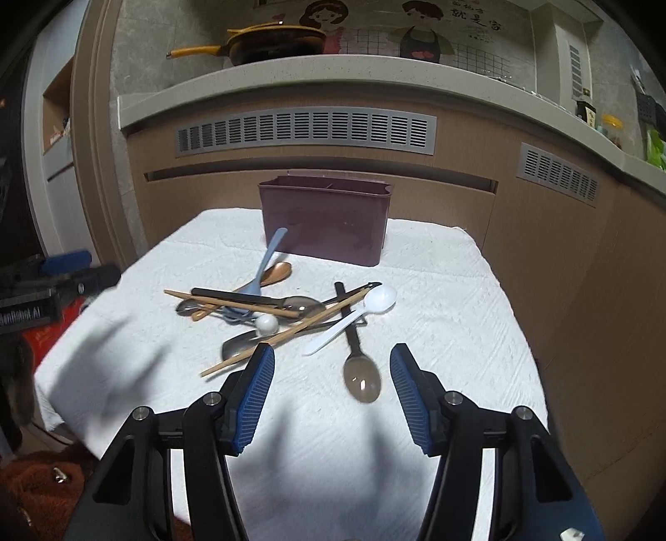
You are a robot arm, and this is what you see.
Tell me the distance from the viewpoint to pixel 237,482. I need it in mm.

129

Give me the depth of pixel 448,199. I need it in mm.

466

Report the depth value at pixel 434,308. I need it in mm.

286

what is distance of pixel 419,305 to the camera
I need it in mm.

292

Which would the camera see as farther away: pixel 475,250 or pixel 413,279?

pixel 475,250

Checking: how far is pixel 383,249 from my camera right now? I need it in mm.

401

